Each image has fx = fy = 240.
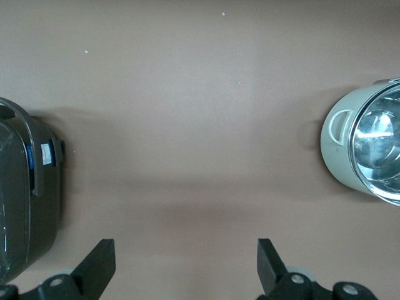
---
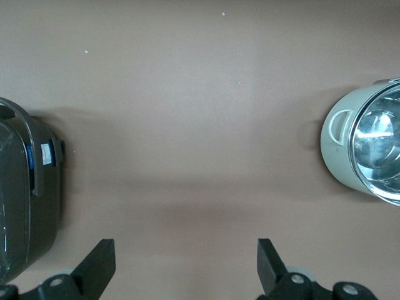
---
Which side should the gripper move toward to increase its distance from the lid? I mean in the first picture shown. right
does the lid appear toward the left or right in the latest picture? left
